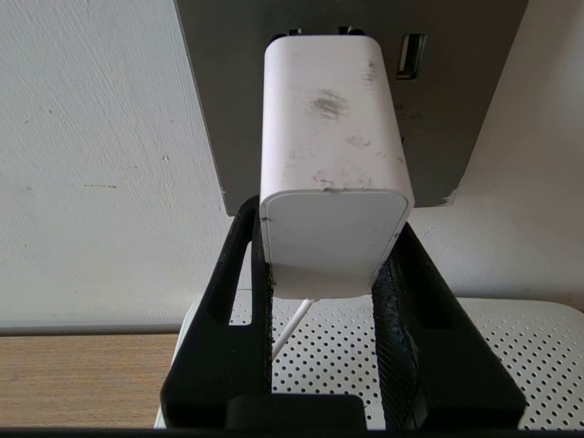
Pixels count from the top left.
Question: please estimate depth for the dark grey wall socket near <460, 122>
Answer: 11.8 cm.

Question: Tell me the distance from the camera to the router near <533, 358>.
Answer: 18.2 cm.

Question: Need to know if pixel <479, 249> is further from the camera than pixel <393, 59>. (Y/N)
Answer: Y.

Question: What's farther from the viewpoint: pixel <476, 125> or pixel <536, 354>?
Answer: Pixel <536, 354>.

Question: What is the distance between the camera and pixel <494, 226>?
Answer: 15.4 cm.

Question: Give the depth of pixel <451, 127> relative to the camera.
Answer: 11.9 cm.

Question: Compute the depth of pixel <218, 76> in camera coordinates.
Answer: 10.4 cm.

